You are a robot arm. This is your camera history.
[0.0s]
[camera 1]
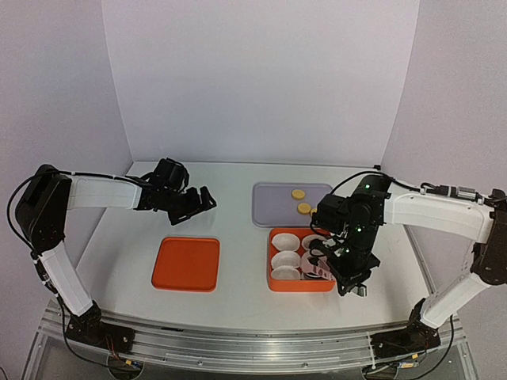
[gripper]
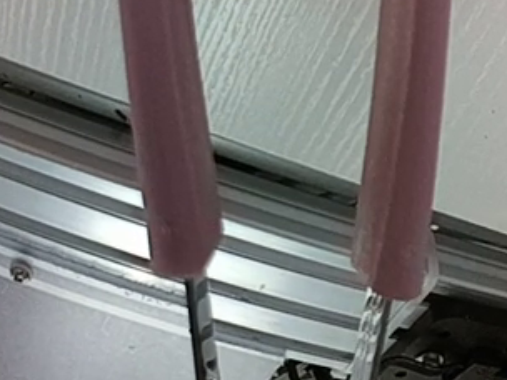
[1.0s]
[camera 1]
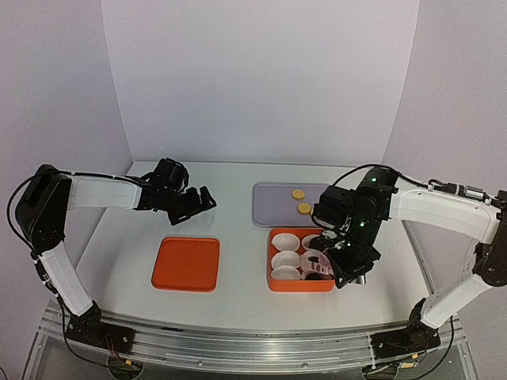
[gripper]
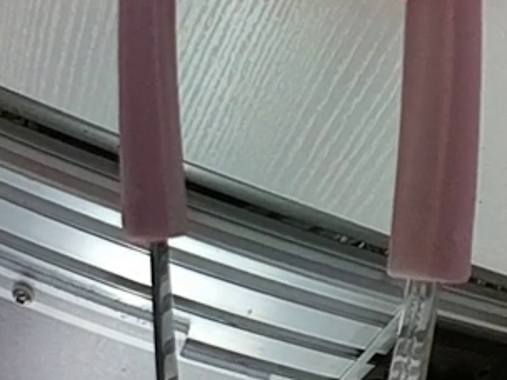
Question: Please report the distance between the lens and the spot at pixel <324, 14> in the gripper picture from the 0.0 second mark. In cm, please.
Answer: About 17 cm.

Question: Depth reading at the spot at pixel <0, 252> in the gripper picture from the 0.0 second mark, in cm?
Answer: About 25 cm.

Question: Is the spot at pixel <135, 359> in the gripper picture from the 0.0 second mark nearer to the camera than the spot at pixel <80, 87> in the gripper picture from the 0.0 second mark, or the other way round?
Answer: The spot at pixel <80, 87> in the gripper picture from the 0.0 second mark.

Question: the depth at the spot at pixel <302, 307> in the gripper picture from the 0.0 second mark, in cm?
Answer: About 26 cm.

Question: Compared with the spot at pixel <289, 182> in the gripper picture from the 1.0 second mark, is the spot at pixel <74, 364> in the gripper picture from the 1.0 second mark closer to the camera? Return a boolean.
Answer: False

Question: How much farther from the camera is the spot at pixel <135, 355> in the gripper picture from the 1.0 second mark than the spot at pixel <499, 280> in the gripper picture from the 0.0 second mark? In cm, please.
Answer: 5 cm.

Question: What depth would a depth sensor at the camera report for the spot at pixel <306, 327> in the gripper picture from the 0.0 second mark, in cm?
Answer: About 27 cm.

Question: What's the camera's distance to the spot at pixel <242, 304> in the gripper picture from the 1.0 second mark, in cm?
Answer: About 26 cm.

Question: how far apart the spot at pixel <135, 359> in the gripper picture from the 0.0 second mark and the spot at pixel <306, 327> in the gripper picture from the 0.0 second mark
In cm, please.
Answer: About 10 cm.

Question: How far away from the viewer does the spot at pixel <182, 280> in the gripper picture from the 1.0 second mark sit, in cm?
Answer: About 26 cm.

